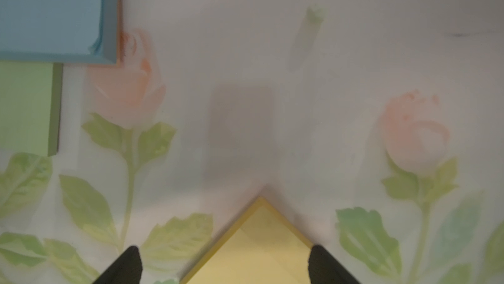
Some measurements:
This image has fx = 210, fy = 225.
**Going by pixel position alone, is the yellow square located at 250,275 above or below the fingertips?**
In the photo, the yellow square located at 250,275 is below the fingertips.

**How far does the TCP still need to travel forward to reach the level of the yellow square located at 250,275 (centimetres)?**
1.7 centimetres more.

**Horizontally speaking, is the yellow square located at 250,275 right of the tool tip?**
yes

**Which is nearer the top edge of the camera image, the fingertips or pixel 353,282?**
The fingertips are closer to the top edge than pixel 353,282.

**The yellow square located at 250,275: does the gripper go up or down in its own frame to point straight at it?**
Go down.

